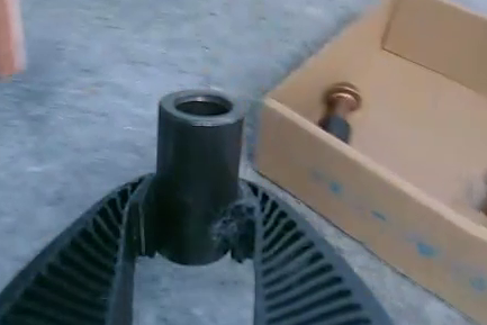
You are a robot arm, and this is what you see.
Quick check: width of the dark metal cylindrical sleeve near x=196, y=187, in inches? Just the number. 0.7
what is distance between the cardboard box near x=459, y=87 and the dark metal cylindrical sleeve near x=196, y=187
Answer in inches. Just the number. 10.7
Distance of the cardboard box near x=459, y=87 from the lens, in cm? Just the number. 32.7
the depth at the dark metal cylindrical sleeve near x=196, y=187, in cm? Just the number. 10.8
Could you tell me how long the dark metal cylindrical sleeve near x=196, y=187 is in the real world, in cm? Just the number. 3.9
